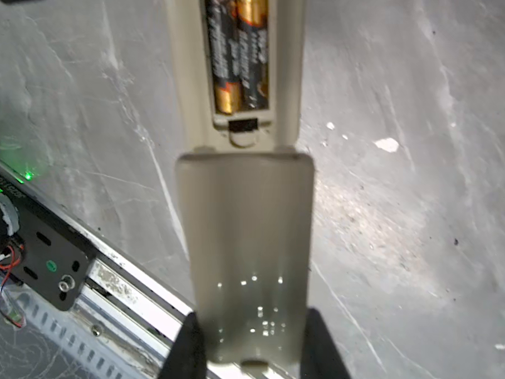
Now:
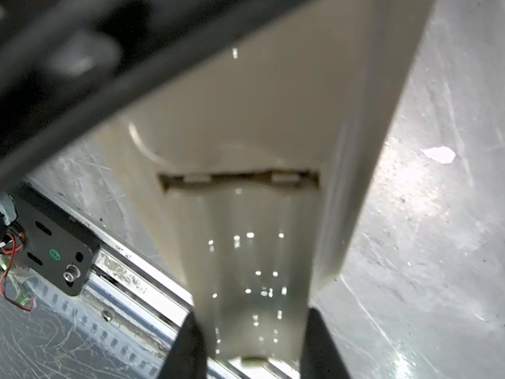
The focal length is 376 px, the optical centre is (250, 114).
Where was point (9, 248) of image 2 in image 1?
[7, 262]
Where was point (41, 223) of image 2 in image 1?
[42, 233]
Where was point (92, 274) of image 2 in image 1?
[84, 287]
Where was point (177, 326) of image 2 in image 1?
[168, 335]
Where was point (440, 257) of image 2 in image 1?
[395, 238]
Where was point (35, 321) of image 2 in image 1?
[20, 348]
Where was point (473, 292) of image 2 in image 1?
[425, 269]
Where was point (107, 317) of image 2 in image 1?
[96, 333]
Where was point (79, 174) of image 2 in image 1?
[83, 184]
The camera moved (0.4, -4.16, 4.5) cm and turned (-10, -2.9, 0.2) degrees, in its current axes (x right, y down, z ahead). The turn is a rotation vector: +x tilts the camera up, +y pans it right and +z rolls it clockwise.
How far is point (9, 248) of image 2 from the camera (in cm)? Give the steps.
Match in image 1: (7, 262)
Lens distortion: small, but non-square pixels can throw off triangulation
Estimated depth: about 30.7 cm
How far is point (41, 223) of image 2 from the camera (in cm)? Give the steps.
Match in image 1: (42, 233)
Lens distortion: small, but non-square pixels can throw off triangulation
Estimated depth: about 29.2 cm
